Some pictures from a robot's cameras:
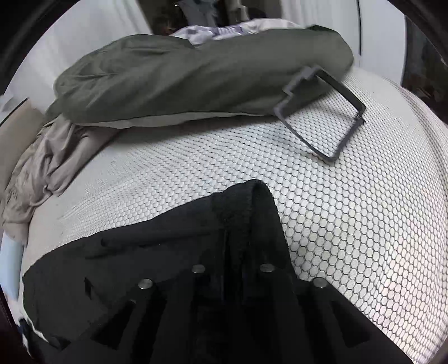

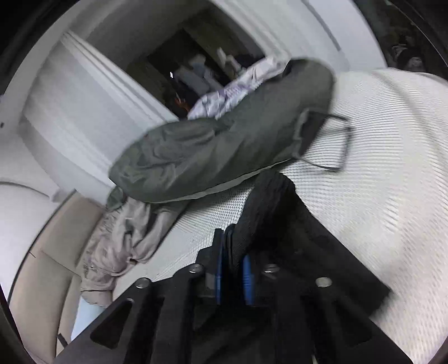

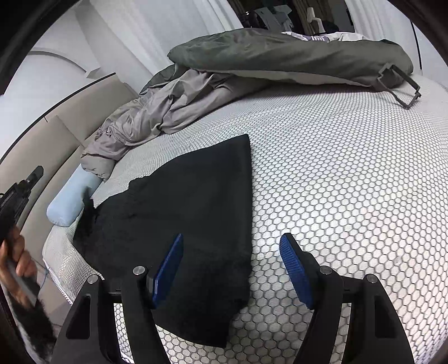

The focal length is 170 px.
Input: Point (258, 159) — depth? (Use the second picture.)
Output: About 41.1 cm.
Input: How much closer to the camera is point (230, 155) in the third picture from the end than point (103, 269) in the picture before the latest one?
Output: 43.2 cm.
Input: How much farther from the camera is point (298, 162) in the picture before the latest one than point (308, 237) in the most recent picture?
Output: 23.7 cm.
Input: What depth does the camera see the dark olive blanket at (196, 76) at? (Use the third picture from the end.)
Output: About 20.8 cm.
